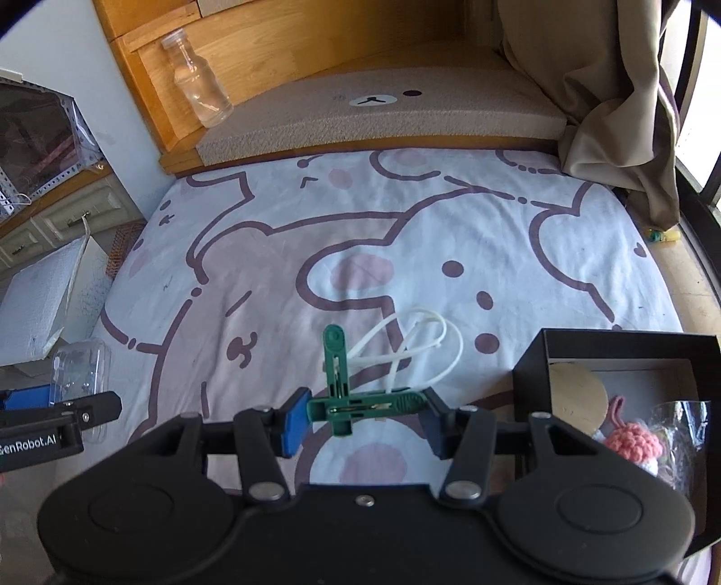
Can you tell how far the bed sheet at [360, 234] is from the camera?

34.5 cm

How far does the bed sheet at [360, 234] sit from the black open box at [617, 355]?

27.1 cm

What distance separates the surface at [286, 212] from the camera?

38.4 cm

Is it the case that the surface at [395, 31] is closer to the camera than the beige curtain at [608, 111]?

no

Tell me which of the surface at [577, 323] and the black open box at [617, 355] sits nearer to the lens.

the black open box at [617, 355]

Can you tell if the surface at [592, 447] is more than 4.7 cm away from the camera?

yes

